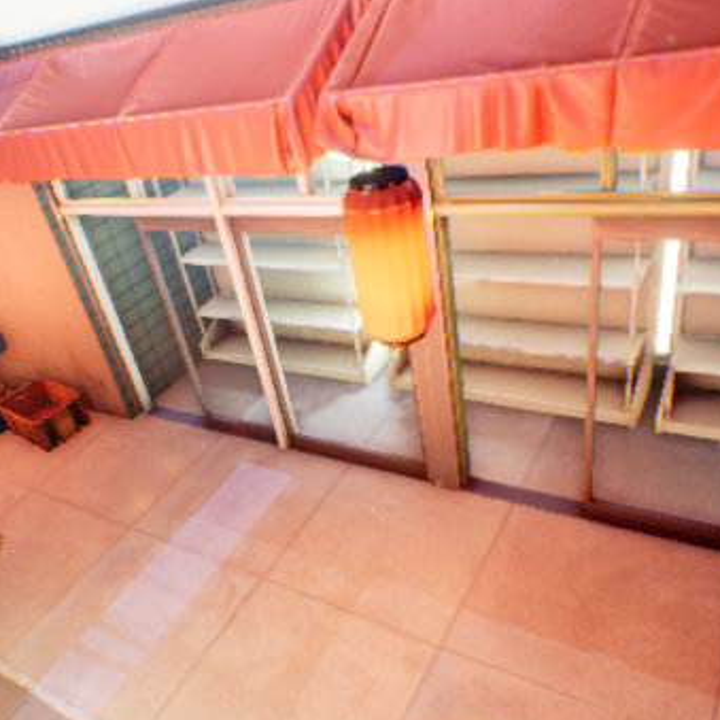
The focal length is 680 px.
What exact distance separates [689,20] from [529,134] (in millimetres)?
628

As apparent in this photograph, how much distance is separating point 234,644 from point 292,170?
3.32 m

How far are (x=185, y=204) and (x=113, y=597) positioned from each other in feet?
10.8

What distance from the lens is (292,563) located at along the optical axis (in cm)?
533

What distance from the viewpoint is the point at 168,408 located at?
24.8 feet

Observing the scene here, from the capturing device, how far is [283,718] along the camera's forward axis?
166 inches

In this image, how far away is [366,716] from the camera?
13.7 ft

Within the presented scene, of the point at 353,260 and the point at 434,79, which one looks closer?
the point at 434,79

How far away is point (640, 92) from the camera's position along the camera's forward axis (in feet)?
8.65

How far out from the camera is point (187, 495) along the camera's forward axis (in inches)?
245

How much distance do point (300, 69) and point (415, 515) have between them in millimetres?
3556

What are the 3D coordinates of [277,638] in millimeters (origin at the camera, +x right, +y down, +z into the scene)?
(-617, 2018, 4743)

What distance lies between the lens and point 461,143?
120 inches

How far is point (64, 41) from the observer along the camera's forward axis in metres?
5.30

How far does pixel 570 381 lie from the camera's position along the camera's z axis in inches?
264

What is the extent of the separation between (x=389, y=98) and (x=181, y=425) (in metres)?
5.02

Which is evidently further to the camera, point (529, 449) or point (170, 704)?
point (529, 449)

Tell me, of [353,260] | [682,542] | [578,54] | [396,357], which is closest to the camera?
[578,54]

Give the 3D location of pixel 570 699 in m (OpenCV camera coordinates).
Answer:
(1.22, 2.05, 4.15)

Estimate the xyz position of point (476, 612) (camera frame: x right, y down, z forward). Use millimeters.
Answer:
(774, 1763, 4745)

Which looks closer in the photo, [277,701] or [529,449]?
[277,701]

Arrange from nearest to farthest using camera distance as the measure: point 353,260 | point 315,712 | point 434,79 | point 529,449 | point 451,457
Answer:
point 434,79 < point 353,260 < point 315,712 < point 451,457 < point 529,449

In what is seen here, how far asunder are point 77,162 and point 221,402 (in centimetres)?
375
